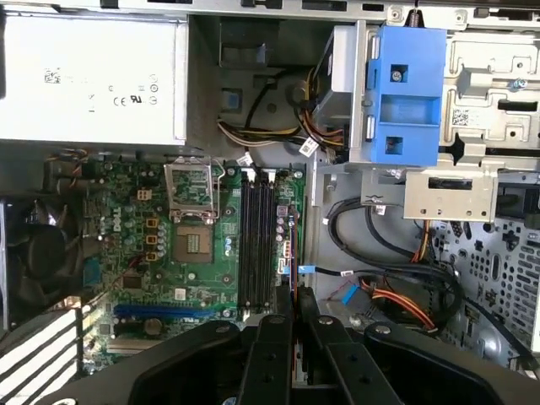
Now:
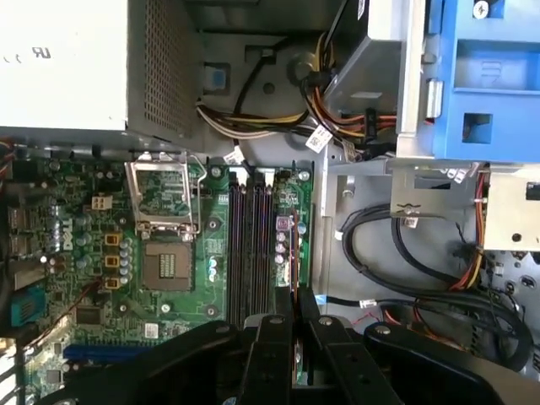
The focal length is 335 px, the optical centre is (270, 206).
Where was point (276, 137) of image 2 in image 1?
[277, 145]
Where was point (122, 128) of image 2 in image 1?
[180, 144]
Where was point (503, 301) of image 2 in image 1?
[447, 269]
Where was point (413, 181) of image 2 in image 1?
[377, 178]
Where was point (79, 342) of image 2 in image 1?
[125, 302]
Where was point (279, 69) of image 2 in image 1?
[280, 93]
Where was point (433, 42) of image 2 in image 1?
[370, 93]
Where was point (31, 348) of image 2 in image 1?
[88, 307]
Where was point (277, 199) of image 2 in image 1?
[277, 192]
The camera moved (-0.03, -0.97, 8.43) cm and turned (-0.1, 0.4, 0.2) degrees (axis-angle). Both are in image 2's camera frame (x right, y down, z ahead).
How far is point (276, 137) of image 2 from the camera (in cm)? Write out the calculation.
In image 1: (277, 145)
Lens distortion: small
Without the rotation = (277, 145) rotated by (0.1, -0.4, -0.2) degrees = (274, 144)
Parallax in y = 144 - 137 = 7 px, too small to triangulate
Depth by eye: about 27.8 cm
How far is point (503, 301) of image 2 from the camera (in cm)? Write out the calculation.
In image 1: (447, 269)
Lens distortion: small
Without the rotation = (447, 269) rotated by (0.1, -0.4, -0.2) degrees = (444, 268)
Parallax in x = 444 - 503 = -59 px
Pixels from centre = 444 - 270 = 174 px
Depth = (focal length * move right - pixels from centre * move ahead) / parallax = (335 * (-0.03) - 174 * 8.43) / (-59) = (-10.05 - 1466.82) / (-59) = -1476.87 / (-59) = 25.0 cm
